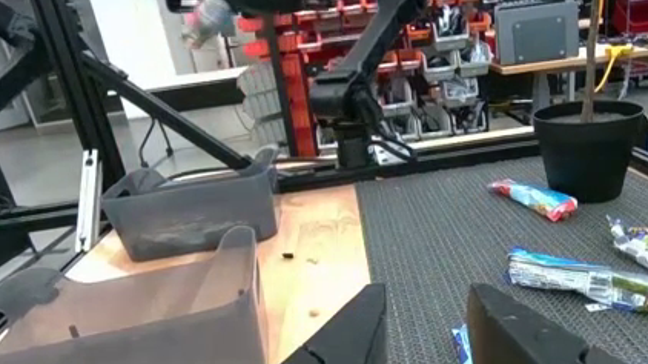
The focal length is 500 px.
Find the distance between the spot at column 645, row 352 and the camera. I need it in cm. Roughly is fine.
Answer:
31 centimetres
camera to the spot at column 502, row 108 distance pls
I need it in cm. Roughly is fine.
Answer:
262 centimetres
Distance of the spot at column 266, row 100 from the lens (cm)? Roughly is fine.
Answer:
325 centimetres
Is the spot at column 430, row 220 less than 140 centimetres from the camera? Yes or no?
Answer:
yes
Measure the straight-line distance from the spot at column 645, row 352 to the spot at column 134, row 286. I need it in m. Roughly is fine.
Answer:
0.42 metres
